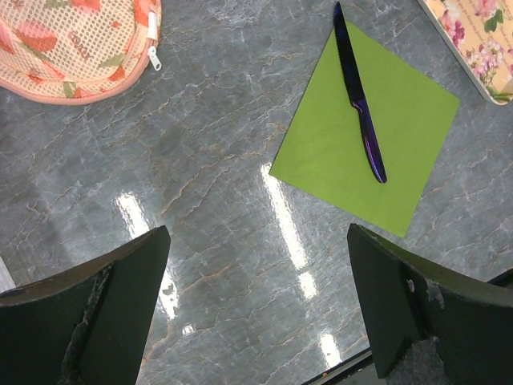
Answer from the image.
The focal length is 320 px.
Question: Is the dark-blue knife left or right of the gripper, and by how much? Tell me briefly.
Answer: Roughly 105 millimetres to the right for the dark-blue knife.

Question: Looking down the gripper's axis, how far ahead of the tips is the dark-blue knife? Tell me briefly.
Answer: 261 millimetres.

